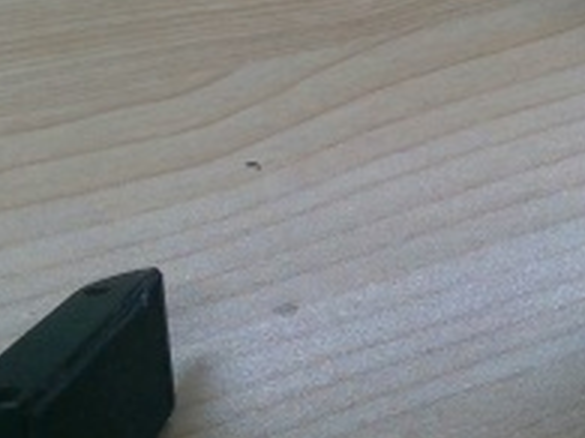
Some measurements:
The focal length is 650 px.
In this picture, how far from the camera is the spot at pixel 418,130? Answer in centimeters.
13.3 cm.
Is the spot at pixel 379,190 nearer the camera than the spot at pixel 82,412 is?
No.
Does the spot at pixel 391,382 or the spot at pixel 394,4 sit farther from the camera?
The spot at pixel 394,4.
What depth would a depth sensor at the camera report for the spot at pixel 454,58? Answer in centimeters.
14.3 cm.
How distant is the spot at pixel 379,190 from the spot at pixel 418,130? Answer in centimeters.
1.7 cm.
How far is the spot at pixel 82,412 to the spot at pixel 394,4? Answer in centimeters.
11.8 cm.
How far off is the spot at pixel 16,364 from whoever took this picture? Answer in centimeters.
6.8 cm.
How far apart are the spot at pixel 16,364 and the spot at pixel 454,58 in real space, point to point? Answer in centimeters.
11.0 cm.
